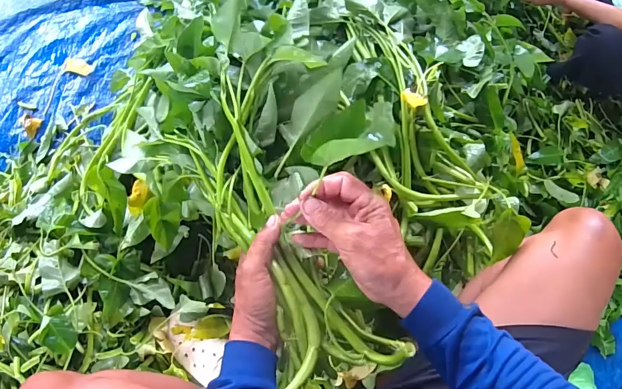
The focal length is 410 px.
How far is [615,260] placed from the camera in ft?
1.349

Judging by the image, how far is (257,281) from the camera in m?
0.441

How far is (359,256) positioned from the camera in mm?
386

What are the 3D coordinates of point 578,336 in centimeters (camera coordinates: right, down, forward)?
(32.9, 16.0, 40.4)

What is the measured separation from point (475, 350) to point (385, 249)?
0.132m

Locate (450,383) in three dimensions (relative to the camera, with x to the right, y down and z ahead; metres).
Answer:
(0.140, 0.184, 0.362)

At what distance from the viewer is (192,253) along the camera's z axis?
2.481ft

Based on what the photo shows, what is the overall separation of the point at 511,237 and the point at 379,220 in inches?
8.13

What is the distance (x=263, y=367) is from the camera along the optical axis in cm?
42.2

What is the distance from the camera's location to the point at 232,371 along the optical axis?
0.403 m

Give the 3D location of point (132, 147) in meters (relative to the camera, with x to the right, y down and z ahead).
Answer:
(-0.287, -0.086, 0.623)

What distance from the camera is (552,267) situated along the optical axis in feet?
1.402

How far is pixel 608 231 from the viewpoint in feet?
1.353

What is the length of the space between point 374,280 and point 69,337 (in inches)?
19.65

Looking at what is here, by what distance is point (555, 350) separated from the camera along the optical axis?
1.320ft

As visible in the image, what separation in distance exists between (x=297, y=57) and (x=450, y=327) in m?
0.344
